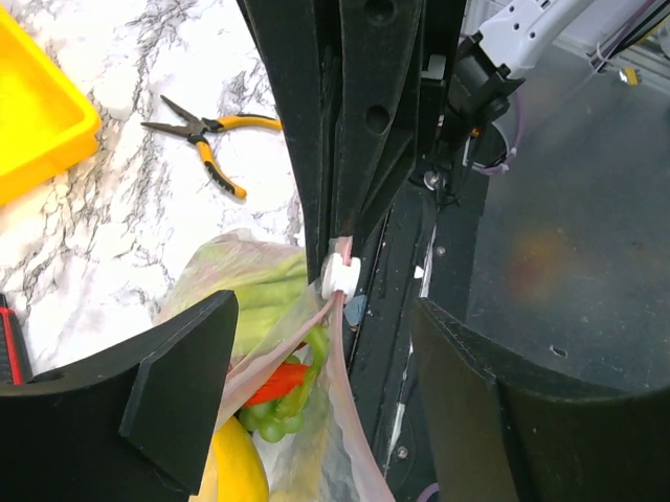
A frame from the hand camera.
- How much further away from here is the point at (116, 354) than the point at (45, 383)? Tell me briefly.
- Roughly 2.1 centimeters.
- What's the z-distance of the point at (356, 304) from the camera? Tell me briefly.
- Roughly 48.1 centimeters.
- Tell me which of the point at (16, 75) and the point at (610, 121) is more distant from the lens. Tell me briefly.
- That's the point at (610, 121).
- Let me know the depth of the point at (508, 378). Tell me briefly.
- The camera is 7.7 centimeters from the point at (508, 378).
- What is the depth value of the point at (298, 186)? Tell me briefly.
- It's roughly 14.9 centimeters from the lens.
